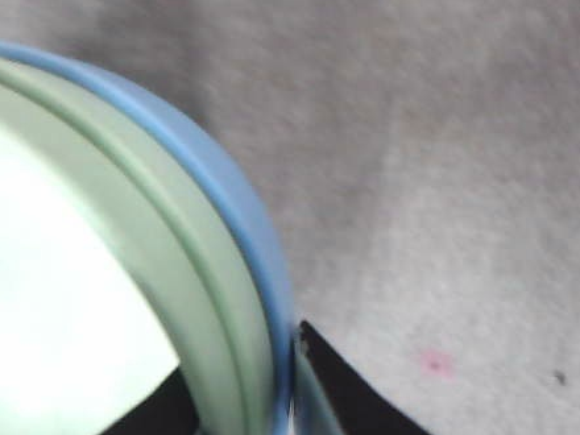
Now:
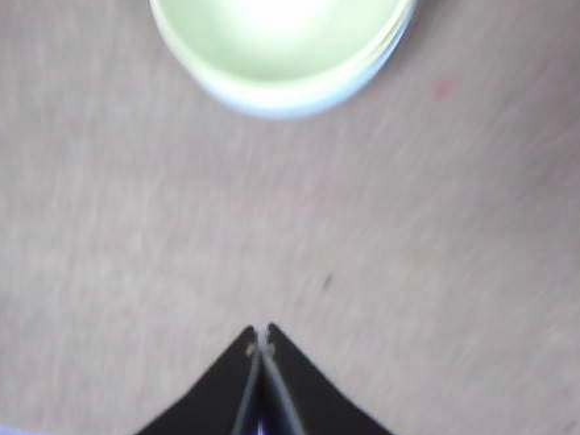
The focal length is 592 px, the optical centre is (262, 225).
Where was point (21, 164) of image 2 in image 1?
out of view
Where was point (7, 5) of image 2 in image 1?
out of view
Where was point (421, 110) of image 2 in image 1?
[416, 396]
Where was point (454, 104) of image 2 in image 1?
[474, 382]
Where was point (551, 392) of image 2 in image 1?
out of view
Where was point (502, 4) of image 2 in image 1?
[533, 186]
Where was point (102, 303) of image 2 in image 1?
out of view
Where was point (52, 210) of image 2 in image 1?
out of view
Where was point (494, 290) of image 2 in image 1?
out of view
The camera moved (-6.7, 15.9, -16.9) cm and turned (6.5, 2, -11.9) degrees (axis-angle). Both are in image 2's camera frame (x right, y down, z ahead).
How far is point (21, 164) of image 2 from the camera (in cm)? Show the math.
In image 1: out of view, so can't triangulate
Estimated depth: about 40.9 cm
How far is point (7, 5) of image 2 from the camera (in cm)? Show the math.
In image 1: out of view, so can't triangulate
Estimated depth: about 42.1 cm
